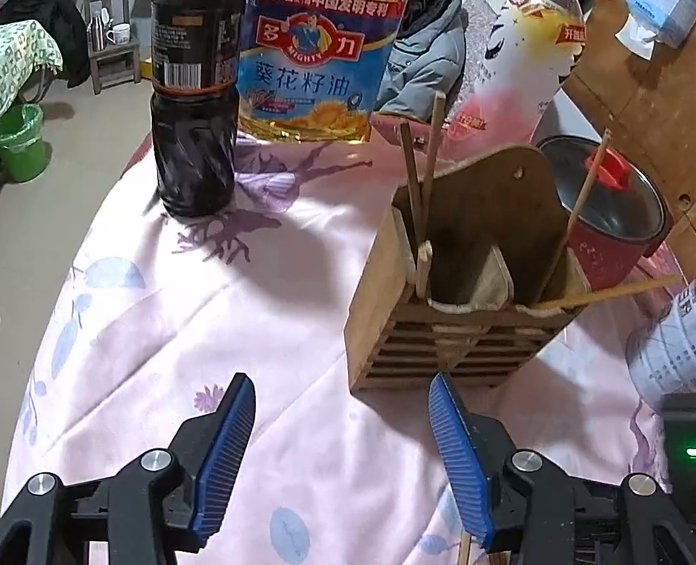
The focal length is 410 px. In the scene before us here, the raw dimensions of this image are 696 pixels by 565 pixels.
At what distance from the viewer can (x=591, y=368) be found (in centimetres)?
38.8

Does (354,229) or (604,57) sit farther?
(604,57)

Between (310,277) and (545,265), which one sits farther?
(310,277)

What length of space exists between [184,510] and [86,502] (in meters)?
0.025

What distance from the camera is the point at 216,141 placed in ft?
1.080

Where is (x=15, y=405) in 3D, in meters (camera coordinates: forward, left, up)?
(0.825, 0.935, -0.349)

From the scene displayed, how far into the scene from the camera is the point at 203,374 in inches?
11.69

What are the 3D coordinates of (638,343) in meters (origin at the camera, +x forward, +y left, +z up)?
(0.406, -0.357, -0.075)

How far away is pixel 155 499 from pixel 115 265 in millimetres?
311

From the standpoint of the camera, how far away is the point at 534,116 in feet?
1.373

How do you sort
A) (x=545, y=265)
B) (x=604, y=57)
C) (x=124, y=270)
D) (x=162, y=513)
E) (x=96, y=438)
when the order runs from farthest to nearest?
(x=604, y=57)
(x=124, y=270)
(x=545, y=265)
(x=96, y=438)
(x=162, y=513)

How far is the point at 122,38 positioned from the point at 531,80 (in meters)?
2.069

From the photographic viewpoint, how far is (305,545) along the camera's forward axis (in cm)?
24.0

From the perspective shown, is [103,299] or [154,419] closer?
[154,419]

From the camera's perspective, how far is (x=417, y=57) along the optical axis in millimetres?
876

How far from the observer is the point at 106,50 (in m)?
1.547

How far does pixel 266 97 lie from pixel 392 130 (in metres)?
0.231

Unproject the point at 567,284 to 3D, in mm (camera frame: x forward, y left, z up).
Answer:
(268, -160, -2)

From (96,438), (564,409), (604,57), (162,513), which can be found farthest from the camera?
(604,57)

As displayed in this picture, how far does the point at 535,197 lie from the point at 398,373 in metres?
0.160

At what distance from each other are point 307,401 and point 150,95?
202.5 centimetres

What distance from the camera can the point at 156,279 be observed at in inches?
13.08

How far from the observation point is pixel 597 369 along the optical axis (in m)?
0.389
